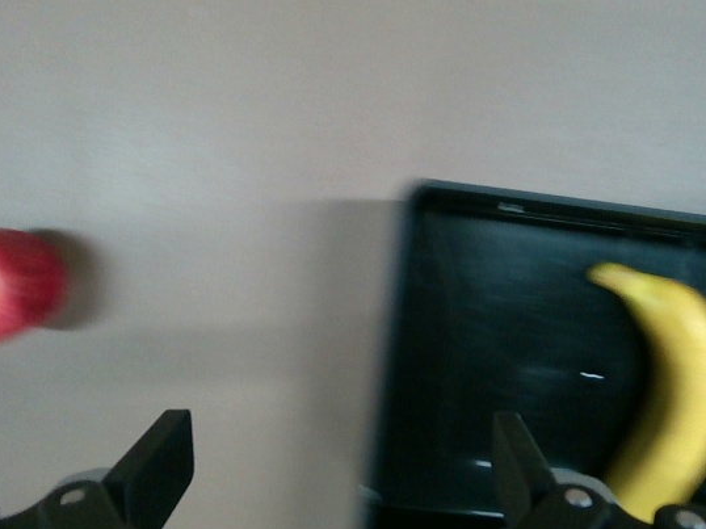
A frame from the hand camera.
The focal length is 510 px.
1. Scanning the picture left to right like English text, which would you reach first, the banana or the apple?
the apple
2. If the apple were pushed to the left in the image, would it end up nearer the photo's centre?
no
3. Viewing this photo on a small screen that starts at the top and scrolls down, which of the apple or the banana comes into view first?
the apple
4. Suppose the image is rotated 180 degrees. Which of the banana or the apple would end up nearer the bottom edge?
the apple
5. Would a gripper starting at the left edge of the image have more or less risk of hitting the banana than one at the right edge?
less
